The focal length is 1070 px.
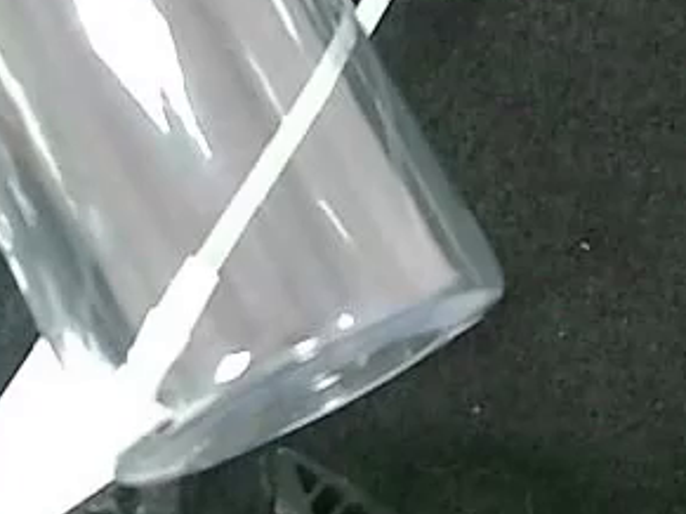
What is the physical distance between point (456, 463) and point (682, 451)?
0.029m

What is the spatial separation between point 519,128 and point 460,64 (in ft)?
0.038

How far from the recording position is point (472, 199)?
14.5 cm

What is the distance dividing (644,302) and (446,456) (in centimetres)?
3.3

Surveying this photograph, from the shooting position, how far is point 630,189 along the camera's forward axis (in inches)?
5.68

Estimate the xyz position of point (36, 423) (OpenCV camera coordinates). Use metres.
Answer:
(-0.037, 0.020, 0.127)

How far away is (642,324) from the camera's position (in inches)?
5.59

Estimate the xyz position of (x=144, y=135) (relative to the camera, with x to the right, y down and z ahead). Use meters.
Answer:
(-0.018, -0.011, 0.099)

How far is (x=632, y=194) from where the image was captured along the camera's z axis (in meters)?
0.144

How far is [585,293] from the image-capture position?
0.143m

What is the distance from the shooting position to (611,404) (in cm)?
14.1

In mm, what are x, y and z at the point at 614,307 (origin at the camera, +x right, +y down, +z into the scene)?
(35, 7, 142)

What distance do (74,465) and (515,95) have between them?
0.246 ft

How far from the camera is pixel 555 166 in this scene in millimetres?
145

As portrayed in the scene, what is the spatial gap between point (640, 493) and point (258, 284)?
0.069 m

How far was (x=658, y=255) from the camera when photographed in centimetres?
14.3

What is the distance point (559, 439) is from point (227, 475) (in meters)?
0.043

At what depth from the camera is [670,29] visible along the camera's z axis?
0.486 ft
